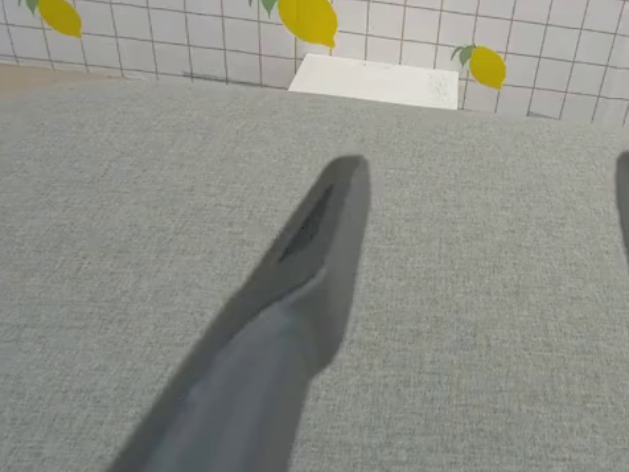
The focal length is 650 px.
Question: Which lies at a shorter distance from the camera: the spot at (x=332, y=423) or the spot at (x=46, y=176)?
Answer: spot at (x=332, y=423)

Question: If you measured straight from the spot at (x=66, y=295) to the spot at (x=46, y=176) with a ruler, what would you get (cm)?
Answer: 9.4

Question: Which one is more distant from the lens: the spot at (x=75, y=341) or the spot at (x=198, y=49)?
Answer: spot at (x=198, y=49)

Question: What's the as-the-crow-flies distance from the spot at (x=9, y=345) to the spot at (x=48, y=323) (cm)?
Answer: 1.4

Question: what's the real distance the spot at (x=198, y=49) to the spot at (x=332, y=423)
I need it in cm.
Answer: 81.7

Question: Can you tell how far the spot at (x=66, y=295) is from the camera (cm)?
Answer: 28.7

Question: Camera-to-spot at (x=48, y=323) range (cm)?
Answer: 27.7

